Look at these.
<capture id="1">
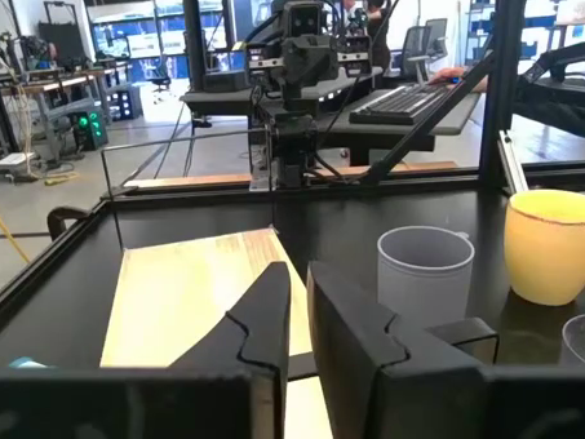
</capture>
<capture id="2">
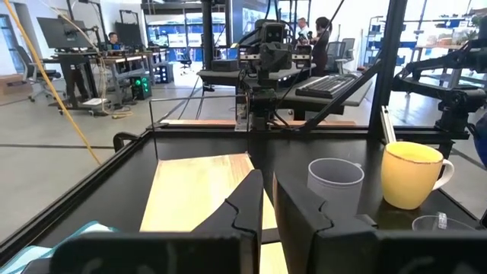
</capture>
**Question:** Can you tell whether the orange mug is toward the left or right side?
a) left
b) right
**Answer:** b)

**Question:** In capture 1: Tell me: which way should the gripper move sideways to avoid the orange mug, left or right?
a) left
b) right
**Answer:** a)

